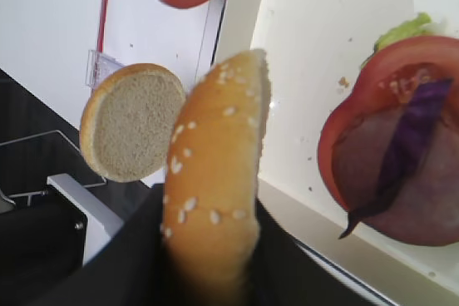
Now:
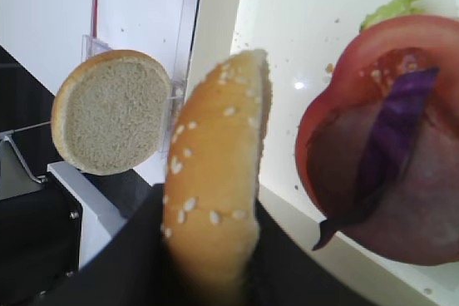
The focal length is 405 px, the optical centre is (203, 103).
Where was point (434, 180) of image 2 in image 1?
[447, 171]
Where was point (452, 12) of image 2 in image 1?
[452, 35]
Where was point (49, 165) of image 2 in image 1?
[49, 178]
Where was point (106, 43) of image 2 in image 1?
[113, 58]
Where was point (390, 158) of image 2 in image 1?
[411, 154]
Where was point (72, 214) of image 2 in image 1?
[77, 225]
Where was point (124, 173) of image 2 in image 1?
[128, 182]
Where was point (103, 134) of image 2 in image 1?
[125, 141]
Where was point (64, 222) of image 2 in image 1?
[69, 233]
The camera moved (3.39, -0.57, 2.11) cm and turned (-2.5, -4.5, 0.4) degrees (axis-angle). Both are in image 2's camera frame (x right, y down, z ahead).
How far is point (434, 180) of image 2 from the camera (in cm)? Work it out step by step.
In image 1: (447, 171)
Lens distortion: small
Without the rotation = (447, 171) rotated by (2.5, 4.5, -0.4) degrees = (491, 154)
Shift in x = 491 − 434 = 57 px
Pixels from centre = 491 − 203 = 288 px
Depth = (focal length × move right − pixels from centre × move ahead) ÷ shift = (405 × 3.39 − 288 × 2.11) ÷ 57 = (1372.95 − 607.68) ÷ 57 = 765.27 ÷ 57 = 13.4 cm
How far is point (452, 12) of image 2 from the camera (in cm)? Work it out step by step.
In image 1: (452, 35)
Lens distortion: small
Without the rotation = (452, 35) rotated by (2.5, 4.5, -0.4) degrees = (500, 10)
Shift in x = 500 − 452 = 48 px
Pixels from centre = 500 − 203 = 297 px
Depth = (focal length × move right − pixels from centre × move ahead) ÷ shift = (405 × 3.39 − 297 × 2.11) ÷ 48 = (1372.95 − 626.67) ÷ 48 = 746.28 ÷ 48 = 15.5 cm
